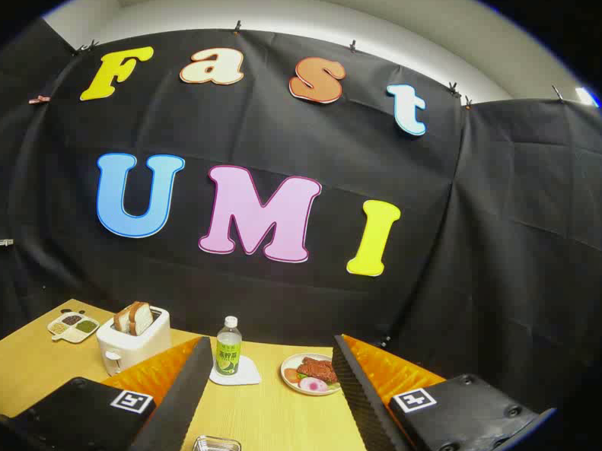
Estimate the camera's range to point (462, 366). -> Its depth is about 696mm.
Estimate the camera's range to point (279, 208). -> Its depth is about 801mm.
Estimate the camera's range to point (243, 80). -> Its depth is about 743mm.
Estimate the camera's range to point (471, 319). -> Its depth is about 756mm.
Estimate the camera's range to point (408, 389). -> Its depth is about 72mm.
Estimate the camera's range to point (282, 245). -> Its depth is about 813mm.
